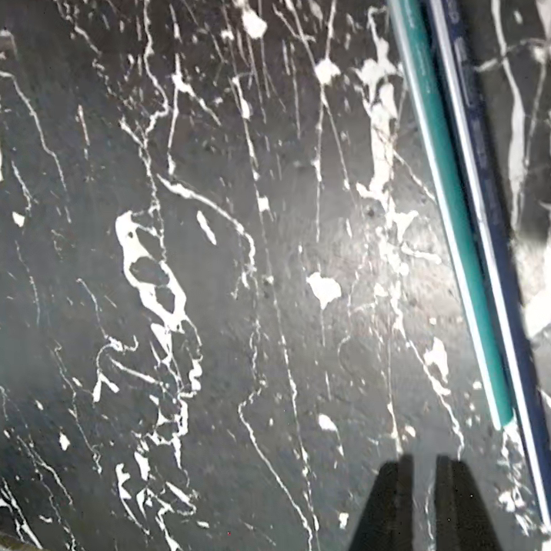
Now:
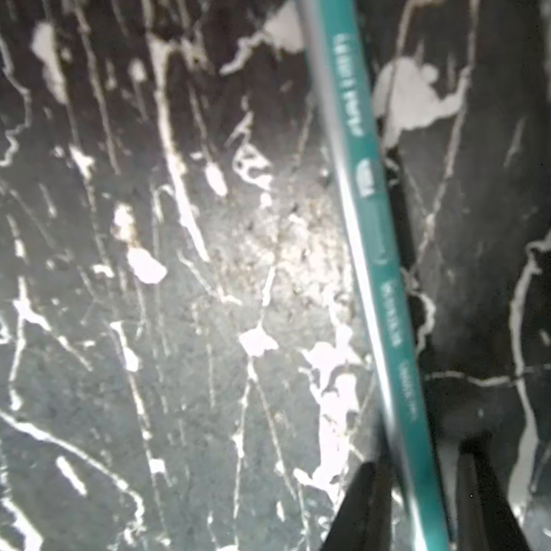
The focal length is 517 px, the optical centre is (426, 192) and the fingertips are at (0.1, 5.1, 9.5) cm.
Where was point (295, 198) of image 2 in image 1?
out of view
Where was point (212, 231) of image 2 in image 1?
out of view
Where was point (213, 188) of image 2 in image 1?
out of view
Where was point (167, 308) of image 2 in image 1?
[268, 57]
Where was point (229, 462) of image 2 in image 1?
[312, 188]
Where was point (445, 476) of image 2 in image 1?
[465, 164]
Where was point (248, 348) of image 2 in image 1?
[320, 77]
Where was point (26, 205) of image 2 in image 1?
out of view
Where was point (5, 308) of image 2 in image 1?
[166, 84]
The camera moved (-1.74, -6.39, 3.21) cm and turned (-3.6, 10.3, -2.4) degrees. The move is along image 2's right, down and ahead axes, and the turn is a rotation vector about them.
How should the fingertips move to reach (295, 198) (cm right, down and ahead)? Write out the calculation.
Match in image 1: out of view, so can't triangulate
Depth by eye ~ 8.0 cm
Right of the camera = (x - centre x) * depth / focal length = (295 - 426) * 8.0 / 517 = -2.0 cm
Down from the camera = (y - centre y) * depth / focal length = (198 - 192) * 8.0 / 517 = 0.1 cm
Offset = (right, down, depth) - fingertips = (-2.0, 0.1, 8.0) - (0.1, 5.1, 9.5) = (-2.1, -5.0, -1.5) cm
Between the fingers? no
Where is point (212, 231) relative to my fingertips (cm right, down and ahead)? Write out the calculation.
Match in image 1: out of view, so can't triangulate
Depth by eye ~ 8.6 cm
Right of the camera = (x - centre x) * depth / focal length = (212 - 426) * 8.6 / 517 = -3.6 cm
Down from the camera = (y - centre y) * depth / focal length = (231 - 192) * 8.6 / 517 = 0.6 cm
Offset = (right, down, depth) - fingertips = (-3.6, 0.6, 8.6) - (0.1, 5.1, 9.5) = (-3.7, -4.5, -0.9) cm
Between the fingers? no
